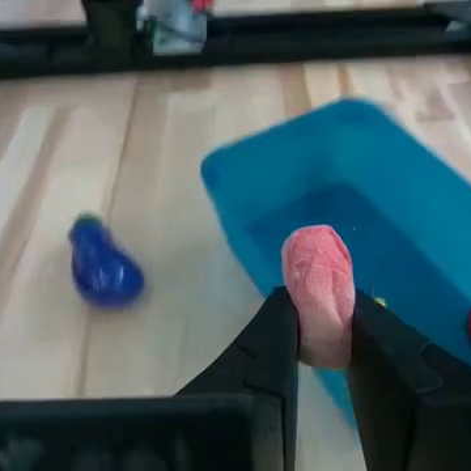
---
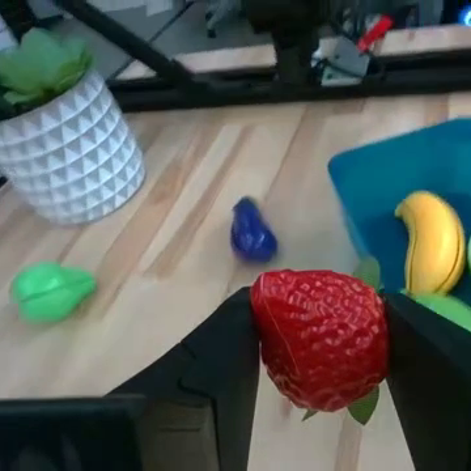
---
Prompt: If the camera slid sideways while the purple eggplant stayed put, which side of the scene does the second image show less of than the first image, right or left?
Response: right

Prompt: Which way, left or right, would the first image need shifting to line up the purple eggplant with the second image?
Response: right

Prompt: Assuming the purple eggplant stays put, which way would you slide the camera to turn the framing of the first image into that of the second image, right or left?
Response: left

